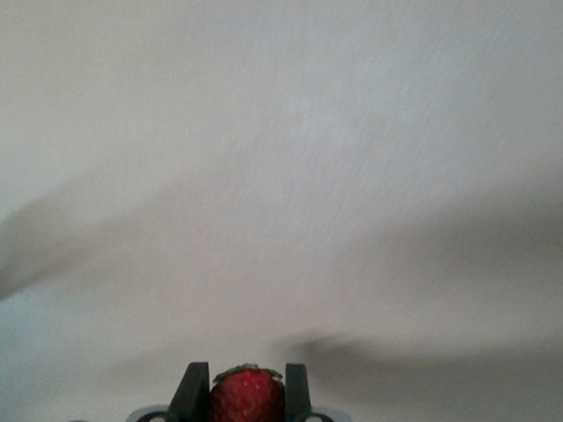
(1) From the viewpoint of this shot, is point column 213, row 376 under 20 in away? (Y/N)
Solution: Y
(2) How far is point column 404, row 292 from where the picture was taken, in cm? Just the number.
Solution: 18.2
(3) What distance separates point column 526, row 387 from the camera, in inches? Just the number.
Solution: 6.6
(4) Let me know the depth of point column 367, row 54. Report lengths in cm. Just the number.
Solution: 18.0
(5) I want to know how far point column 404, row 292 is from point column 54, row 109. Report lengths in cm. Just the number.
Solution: 21.4
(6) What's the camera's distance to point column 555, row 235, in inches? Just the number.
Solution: 6.3
